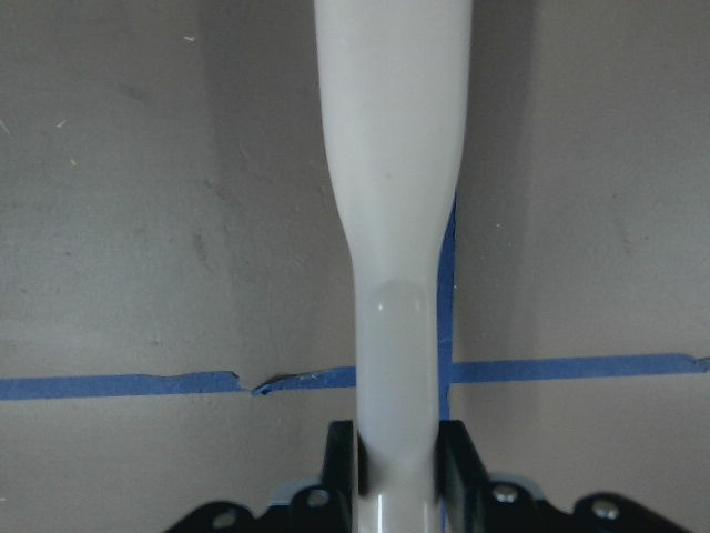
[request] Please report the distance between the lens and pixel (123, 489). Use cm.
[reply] 23
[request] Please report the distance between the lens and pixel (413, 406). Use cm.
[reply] 14
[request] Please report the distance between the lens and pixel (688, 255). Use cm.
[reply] 20
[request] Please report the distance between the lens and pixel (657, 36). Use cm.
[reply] 17
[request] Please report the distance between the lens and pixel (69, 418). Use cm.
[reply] 22
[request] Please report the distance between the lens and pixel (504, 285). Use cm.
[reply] 20
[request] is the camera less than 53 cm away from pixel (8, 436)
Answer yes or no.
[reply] Yes.
